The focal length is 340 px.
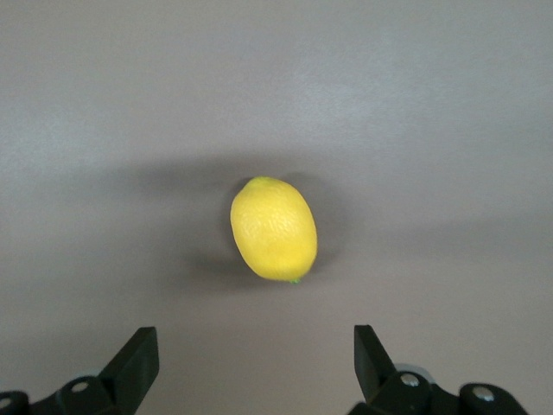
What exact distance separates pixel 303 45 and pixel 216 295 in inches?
9.24

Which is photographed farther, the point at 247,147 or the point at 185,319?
the point at 185,319

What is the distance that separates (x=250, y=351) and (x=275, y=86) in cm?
25.0

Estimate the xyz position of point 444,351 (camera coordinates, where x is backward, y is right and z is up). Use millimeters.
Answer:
(-322, 161, -138)

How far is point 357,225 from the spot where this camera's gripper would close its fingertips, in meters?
0.165

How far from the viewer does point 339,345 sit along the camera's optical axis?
12.77 inches

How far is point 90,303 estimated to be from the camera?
0.325 meters

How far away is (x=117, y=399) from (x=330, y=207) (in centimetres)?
22.1

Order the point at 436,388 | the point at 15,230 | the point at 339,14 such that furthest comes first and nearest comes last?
the point at 15,230
the point at 339,14
the point at 436,388

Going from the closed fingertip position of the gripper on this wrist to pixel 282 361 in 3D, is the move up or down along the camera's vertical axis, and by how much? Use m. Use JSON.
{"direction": "down", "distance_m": 0.092}

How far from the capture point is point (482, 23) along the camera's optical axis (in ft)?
0.866

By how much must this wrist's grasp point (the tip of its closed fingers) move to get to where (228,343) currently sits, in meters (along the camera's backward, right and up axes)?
(-0.164, -0.039, -0.073)

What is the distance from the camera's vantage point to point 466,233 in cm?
29.8

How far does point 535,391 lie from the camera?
327 mm

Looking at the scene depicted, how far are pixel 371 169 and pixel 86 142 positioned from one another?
0.824ft

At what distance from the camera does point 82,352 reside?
33.6cm

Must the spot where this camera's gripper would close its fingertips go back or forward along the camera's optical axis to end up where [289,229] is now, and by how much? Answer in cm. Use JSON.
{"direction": "forward", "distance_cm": 8.5}

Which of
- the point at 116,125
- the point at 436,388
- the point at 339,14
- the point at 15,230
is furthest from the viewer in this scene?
the point at 15,230

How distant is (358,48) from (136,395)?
275 millimetres

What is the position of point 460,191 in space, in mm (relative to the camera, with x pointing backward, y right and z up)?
(-291, 159, 15)

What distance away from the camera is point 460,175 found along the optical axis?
288mm

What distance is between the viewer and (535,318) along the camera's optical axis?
1.024ft

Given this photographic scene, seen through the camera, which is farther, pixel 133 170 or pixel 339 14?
pixel 133 170

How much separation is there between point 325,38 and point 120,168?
0.208 metres

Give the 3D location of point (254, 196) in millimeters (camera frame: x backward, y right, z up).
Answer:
(-250, -18, 9)

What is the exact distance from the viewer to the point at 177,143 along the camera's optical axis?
0.291 meters

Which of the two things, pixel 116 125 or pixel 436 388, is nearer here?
pixel 436 388
